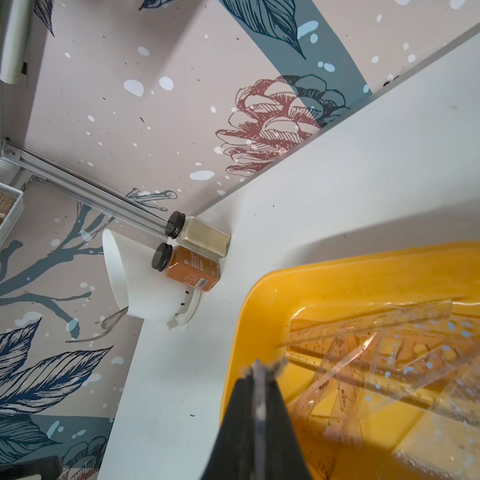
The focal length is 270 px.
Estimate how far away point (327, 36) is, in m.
0.34
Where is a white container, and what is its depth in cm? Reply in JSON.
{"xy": [159, 301], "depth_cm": 44.0}
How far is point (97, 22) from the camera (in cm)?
37.7
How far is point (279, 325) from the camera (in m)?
0.30
